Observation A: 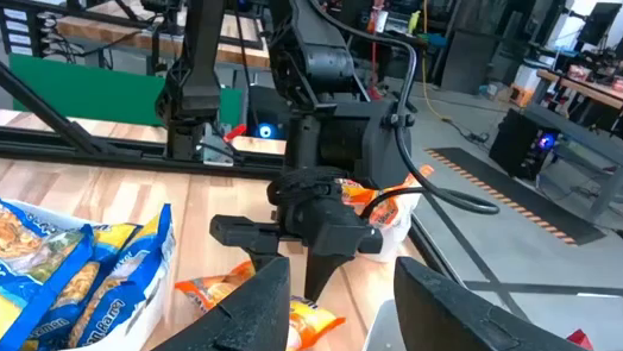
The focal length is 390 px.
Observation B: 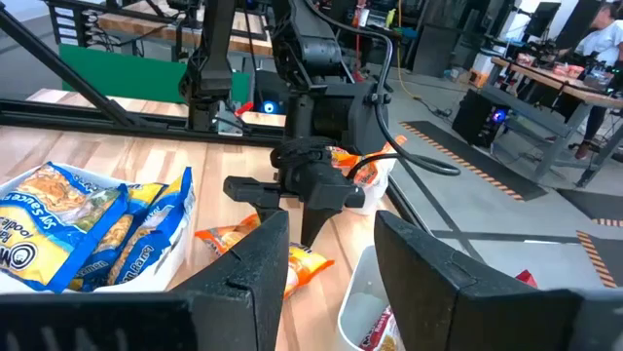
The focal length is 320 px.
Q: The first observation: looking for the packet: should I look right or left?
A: left
